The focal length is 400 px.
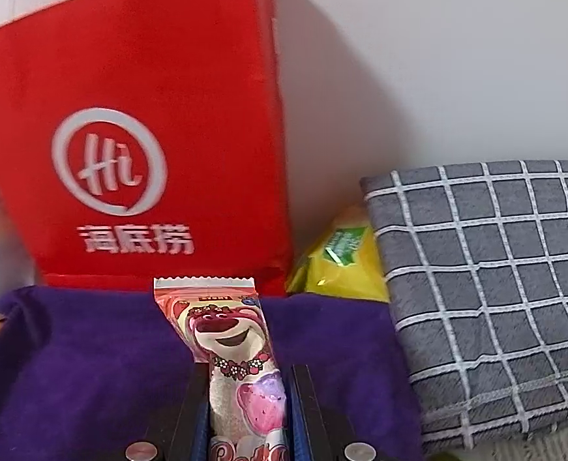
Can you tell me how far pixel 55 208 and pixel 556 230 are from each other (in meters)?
0.425

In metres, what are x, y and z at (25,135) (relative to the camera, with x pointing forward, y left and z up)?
(0.236, 0.180, 0.072)

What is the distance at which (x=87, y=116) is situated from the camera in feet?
0.752

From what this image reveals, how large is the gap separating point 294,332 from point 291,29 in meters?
0.241

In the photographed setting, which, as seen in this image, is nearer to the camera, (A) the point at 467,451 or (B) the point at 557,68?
(A) the point at 467,451

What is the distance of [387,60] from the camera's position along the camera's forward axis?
1.015 feet

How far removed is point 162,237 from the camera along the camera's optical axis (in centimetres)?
28.5

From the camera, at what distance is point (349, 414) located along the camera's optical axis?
0.802 ft

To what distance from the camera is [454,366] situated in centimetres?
23.6

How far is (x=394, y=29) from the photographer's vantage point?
0.293m

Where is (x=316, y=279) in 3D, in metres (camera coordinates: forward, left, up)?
(0.316, -0.026, -0.038)

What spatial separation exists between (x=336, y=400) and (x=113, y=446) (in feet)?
0.527

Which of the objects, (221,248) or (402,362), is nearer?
(402,362)

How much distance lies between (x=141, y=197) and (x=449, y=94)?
0.270 metres

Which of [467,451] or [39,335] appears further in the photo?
[39,335]

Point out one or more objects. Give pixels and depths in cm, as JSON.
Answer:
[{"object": "yellow-green packet", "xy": [340, 253], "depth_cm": 32.1}, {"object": "folded grey checked cloth", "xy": [530, 287], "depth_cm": 28.2}]

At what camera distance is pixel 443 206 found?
1.046 ft

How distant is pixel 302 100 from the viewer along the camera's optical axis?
33.3cm
